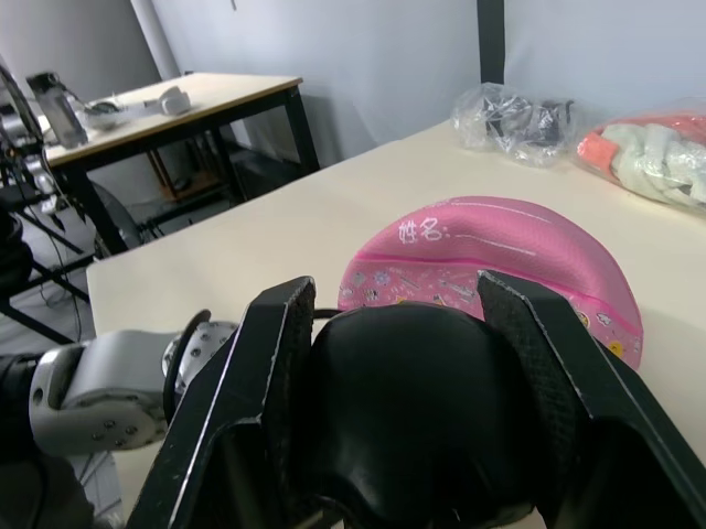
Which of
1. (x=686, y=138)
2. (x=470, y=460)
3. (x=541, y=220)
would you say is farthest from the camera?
(x=686, y=138)

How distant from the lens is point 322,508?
62 millimetres

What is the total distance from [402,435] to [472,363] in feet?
0.057

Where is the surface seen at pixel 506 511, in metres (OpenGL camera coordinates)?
(0.021, -0.035, -0.059)

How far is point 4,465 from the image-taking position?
0.250 meters

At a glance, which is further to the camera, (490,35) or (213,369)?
(490,35)

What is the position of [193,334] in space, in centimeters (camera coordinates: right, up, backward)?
(-9.1, -4.1, -24.3)

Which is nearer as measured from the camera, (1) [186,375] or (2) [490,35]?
(1) [186,375]

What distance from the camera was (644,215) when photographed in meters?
0.470

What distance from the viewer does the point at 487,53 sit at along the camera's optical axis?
0.910 m

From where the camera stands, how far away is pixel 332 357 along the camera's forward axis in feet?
0.246

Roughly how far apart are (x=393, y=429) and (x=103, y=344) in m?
0.243

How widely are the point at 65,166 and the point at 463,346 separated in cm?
132.3

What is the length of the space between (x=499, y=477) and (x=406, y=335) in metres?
0.026

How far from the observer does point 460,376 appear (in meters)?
0.068

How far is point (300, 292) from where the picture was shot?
83 mm

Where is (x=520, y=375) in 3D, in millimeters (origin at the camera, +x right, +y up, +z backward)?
(28, -19, -72)

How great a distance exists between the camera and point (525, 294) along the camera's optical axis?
0.246 feet

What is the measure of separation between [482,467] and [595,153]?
23.04 inches

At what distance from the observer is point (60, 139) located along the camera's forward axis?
3.699 feet

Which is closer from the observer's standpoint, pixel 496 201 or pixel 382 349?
pixel 382 349

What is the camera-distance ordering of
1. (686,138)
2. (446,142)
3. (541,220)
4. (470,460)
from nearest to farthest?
(470,460), (541,220), (686,138), (446,142)

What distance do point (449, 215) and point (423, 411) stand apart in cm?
19.5
